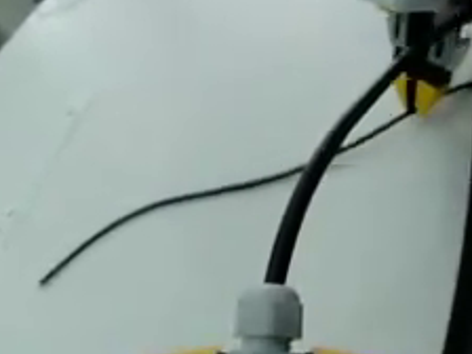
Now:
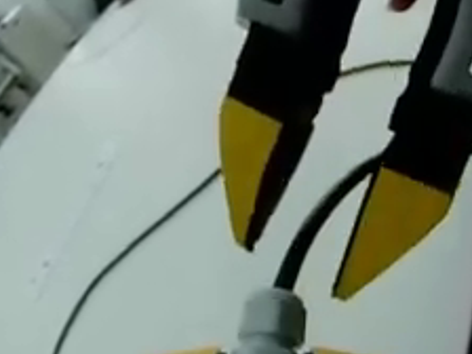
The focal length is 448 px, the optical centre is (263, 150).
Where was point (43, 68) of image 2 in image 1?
[9, 21]
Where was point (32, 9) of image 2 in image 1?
out of view
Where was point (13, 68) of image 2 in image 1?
out of view
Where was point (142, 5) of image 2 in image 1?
out of view
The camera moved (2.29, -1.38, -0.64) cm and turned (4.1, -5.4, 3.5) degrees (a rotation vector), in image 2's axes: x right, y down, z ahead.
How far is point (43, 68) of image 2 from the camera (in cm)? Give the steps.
In image 1: (9, 21)
Lens distortion: too large to triangulate
Depth by eye ≈ 307.9 cm
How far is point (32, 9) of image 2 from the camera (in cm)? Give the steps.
In image 1: out of view, so can't triangulate
Depth by eye ≈ 293.4 cm
